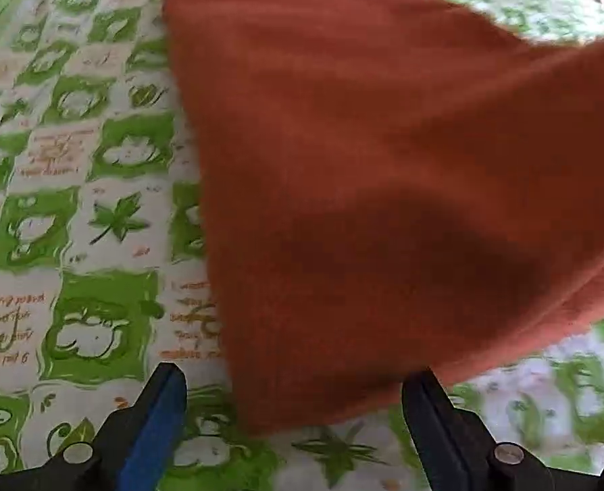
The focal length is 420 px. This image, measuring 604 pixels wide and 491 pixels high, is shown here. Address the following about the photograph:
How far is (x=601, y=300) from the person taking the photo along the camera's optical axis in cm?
15.8

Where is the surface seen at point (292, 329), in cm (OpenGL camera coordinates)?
(-0.3, -2.5, -12.2)

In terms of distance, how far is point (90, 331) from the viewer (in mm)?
132

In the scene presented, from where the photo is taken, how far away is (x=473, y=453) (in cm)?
7.4

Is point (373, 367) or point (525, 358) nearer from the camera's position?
point (373, 367)

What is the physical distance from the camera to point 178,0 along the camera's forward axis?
0.23 m

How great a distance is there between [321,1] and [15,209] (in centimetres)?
22.9

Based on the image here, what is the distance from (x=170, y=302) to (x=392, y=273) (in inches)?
3.10

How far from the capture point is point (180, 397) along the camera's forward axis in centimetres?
10.6

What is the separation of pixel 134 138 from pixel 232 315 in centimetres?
12.1

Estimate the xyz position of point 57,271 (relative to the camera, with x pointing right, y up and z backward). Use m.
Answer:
(-0.096, -0.009, -0.145)

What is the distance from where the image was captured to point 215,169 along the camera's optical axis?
0.510 feet

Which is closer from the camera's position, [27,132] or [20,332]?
[20,332]

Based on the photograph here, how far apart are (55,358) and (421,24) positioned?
11.32 inches

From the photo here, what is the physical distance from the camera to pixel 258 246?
13.5cm

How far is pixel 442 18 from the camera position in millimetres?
258

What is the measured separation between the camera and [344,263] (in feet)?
0.43

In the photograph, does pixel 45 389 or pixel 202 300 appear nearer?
pixel 45 389

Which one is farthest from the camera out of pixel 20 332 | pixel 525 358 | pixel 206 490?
pixel 525 358

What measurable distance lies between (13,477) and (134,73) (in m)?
0.23

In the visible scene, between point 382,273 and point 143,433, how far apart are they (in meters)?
0.09

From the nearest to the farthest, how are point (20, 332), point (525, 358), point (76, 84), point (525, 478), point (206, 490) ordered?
1. point (525, 478)
2. point (206, 490)
3. point (20, 332)
4. point (525, 358)
5. point (76, 84)

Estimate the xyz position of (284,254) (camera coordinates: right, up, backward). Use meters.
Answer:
(-0.005, -0.003, -0.133)
